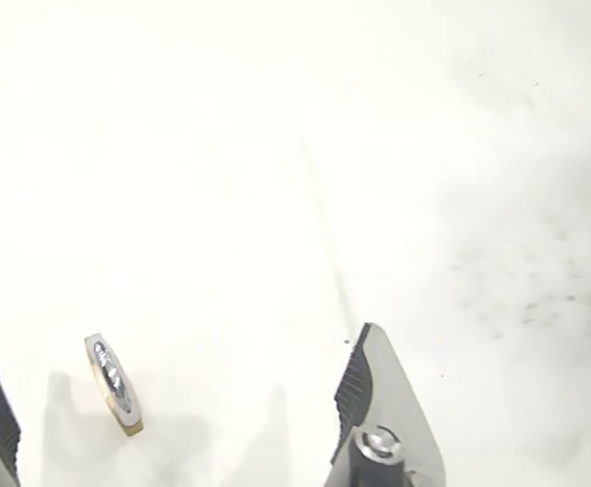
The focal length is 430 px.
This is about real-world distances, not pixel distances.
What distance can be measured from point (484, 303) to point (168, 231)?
183 mm

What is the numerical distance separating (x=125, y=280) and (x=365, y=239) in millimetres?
136

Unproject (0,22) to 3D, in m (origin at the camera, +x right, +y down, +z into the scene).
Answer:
(-0.176, -0.139, 0.241)

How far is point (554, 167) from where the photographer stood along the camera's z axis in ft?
1.116

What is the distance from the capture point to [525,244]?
0.301 metres

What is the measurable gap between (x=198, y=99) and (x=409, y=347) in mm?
187

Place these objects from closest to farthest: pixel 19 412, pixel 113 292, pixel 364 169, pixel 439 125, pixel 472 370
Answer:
pixel 19 412
pixel 113 292
pixel 472 370
pixel 364 169
pixel 439 125

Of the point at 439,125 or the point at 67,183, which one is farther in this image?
the point at 439,125

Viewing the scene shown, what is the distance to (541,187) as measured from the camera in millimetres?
327

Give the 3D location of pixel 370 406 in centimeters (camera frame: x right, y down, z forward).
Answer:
(1.8, 3.8, 10.2)

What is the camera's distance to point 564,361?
0.276 m

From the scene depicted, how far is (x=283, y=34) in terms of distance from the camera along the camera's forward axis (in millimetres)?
310

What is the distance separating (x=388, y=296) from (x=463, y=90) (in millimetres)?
171

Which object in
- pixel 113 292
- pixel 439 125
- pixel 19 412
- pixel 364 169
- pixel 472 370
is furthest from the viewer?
pixel 439 125

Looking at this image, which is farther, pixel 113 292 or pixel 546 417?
pixel 546 417

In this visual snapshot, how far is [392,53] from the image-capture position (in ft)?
1.099

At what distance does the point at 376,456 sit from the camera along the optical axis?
8.8cm

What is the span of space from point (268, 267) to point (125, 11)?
191 millimetres

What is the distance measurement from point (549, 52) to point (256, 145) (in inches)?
10.45

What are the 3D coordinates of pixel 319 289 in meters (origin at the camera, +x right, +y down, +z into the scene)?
(0.013, 0.025, 0.241)

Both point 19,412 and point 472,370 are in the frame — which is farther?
point 472,370

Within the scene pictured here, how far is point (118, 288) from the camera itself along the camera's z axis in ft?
0.660

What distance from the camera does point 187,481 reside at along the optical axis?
0.581 ft
